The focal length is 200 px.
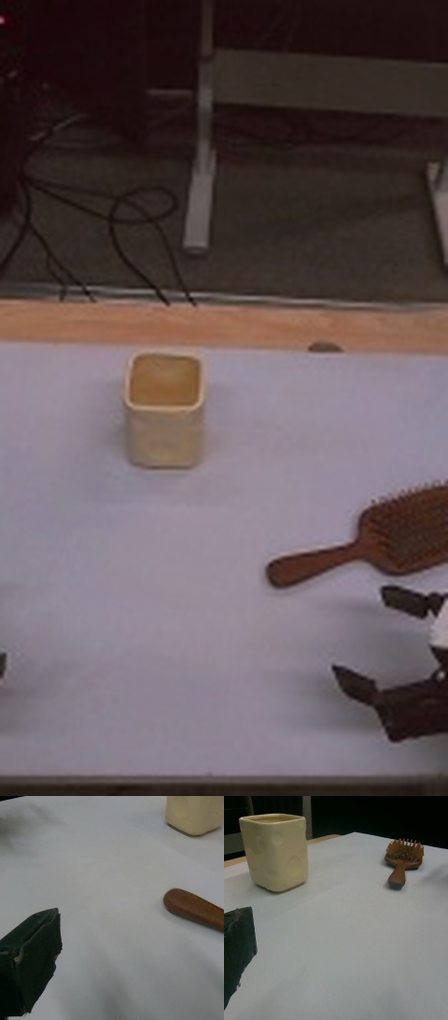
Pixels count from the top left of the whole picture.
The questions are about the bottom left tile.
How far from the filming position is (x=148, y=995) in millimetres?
161

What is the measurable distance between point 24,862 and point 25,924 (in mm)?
255

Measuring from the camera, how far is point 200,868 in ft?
0.88

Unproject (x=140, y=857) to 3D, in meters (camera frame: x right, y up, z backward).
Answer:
(0.042, 0.074, -0.294)

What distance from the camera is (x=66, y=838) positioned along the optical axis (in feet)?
1.13

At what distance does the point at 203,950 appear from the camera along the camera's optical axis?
0.602 feet

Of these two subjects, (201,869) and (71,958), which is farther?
(201,869)

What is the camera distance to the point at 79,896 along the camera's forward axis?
0.25 m

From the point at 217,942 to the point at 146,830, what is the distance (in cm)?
23.7

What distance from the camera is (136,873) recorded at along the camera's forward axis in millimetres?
269

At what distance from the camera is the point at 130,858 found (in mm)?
293

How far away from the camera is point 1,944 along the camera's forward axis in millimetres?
64

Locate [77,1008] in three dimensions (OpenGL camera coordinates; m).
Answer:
(-0.026, -0.078, -0.160)

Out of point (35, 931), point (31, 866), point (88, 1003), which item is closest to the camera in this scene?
point (35, 931)

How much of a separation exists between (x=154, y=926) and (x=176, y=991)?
0.224 feet

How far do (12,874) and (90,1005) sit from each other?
0.21 meters

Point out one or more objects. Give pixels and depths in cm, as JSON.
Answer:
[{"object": "brown handle", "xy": [200, 909], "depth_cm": 19.3}]

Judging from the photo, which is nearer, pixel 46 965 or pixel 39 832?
pixel 46 965
